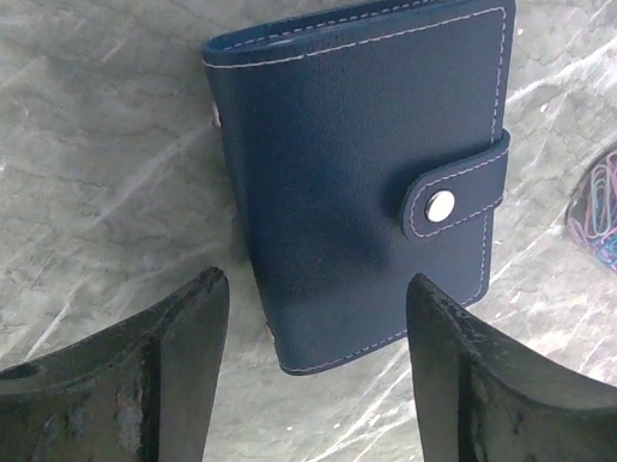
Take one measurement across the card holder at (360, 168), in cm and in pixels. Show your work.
Real size ≈ 7.8 cm
Edges: (237, 210), (507, 151)
Apparent size = √((507 − 237)² + (210 − 151)²) = 276 px
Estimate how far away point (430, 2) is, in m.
0.122
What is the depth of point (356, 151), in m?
0.127
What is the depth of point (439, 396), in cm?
10.2
